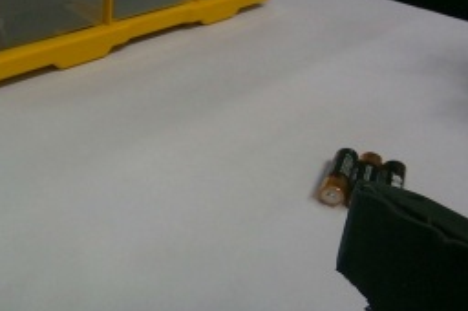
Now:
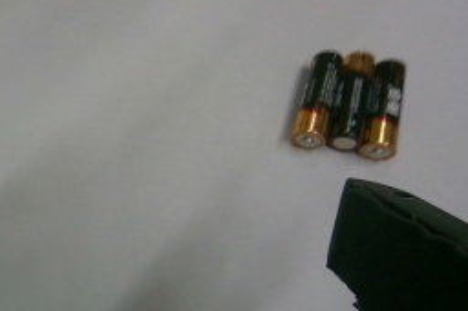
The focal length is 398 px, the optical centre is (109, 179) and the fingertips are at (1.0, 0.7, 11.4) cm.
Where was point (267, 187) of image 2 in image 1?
[297, 222]
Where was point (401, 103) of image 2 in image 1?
[402, 184]
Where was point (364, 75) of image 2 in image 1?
[374, 165]
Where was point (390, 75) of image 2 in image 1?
[394, 169]
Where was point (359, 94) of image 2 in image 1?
[369, 173]
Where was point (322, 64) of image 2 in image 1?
[342, 154]
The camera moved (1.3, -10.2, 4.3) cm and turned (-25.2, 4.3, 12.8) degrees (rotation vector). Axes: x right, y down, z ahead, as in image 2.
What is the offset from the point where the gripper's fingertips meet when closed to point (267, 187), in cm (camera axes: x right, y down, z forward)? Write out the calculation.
Match in image 1: (297, 222)
Lens distortion: small
With the camera's turn undone = (297, 222) rotated by (25.2, -4.3, -12.8) degrees = (259, 2)
Disparity in y = 2 − 187 = -185 px
Pixels from centre = 2 − 179 = -177 px
Depth = (focal length × move down − pixels from centre × move ahead) / disparity = (398 × (-10.2) − (-177) × 4.3) / (-185) = (-4059.6 − (-761.1)) / (-185) = -3298.5 / (-185) = 17.8 cm
Right of the camera = (x − centre x) × depth / focal length = (267 − 109) × 17.8 / 398 = 7.1 cm
Down from the camera = (y − centre y) × depth / focal length = (187 − 179) × 17.8 / 398 = 0.4 cm
From the fingertips = (right, down, depth) − fingertips = (7.1, 0.4, 17.8) − (1.0, 0.7, 11.4) = (6.1, -0.3, 6.4) cm
If I closed now, would that point be between the fingertips? no
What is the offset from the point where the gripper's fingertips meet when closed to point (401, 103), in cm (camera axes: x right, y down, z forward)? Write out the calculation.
Match in image 1: (402, 184)
Lens distortion: small
With the camera's turn undone = (402, 184) rotated by (25.2, -4.3, -12.8) degrees = (366, -67)
Disparity in y = -67 − 103 = -170 px
Pixels from centre = -67 − 179 = -246 px
Depth = (focal length × move down − pixels from centre × move ahead) / disparity = (398 × (-10.2) − (-246) × 4.3) / (-170) = (-4059.6 − (-1057.8)) / (-170) = -3001.8 / (-170) = 17.7 cm
Right of the camera = (x − centre x) × depth / focal length = (401 − 109) × 17.7 / 398 = 13.0 cm
Down from the camera = (y − centre y) × depth / focal length = (103 − 179) × 17.7 / 398 = -3.4 cm
From the fingertips = (right, down, depth) − fingertips = (13.0, -3.4, 17.7) − (1.0, 0.7, 11.4) = (12.0, -4.1, 6.3) cm
If I closed now, would that point be between the fingertips? no
